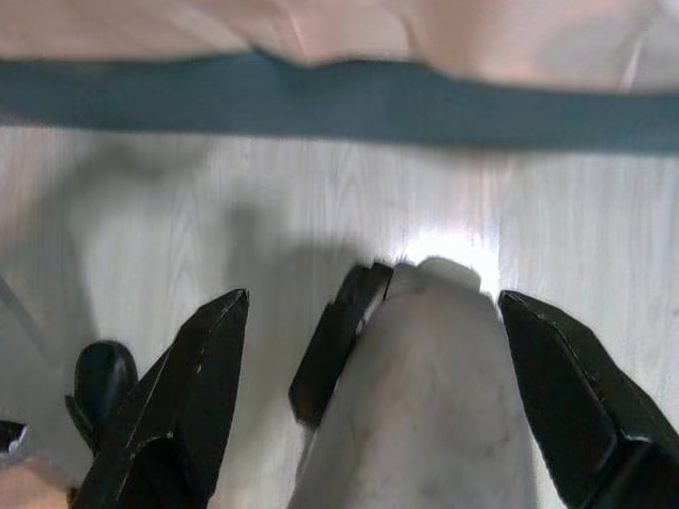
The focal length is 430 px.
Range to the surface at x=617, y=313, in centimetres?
50.5 cm.

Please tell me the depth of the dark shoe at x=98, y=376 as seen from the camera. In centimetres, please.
Roughly 53.8 cm.

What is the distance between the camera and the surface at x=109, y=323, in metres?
Estimated at 0.557 m.

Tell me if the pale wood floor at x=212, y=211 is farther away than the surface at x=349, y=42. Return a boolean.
True

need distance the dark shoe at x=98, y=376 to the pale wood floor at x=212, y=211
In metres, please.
About 0.249 m apart.

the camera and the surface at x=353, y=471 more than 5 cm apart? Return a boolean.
True

